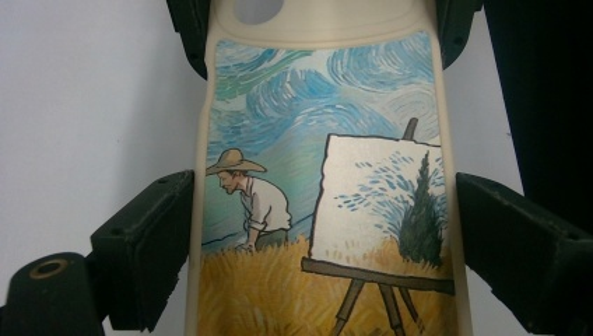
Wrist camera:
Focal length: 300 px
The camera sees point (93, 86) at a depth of 219mm.
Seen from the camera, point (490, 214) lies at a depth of 71mm.
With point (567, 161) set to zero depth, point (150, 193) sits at -124mm.
